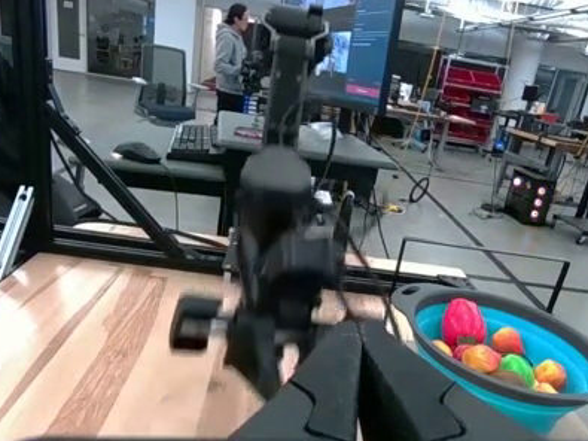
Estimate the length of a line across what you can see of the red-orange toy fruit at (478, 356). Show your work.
Real span ≈ 3.2 cm
Edge pixels: (466, 350), (498, 366)
Span in the image = √((498 − 466)² + (366 − 350)²) = 36 px
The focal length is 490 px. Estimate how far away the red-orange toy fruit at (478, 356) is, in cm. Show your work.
Depth = focal length × real span / span in the image = 490 × 3.2 / 36 = 43.6 cm
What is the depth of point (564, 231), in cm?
472.6
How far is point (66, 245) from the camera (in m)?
0.787
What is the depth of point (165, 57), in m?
4.331
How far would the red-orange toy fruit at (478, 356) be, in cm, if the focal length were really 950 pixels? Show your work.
Depth = focal length × real span / span in the image = 950 × 3.2 / 36 = 84.4 cm
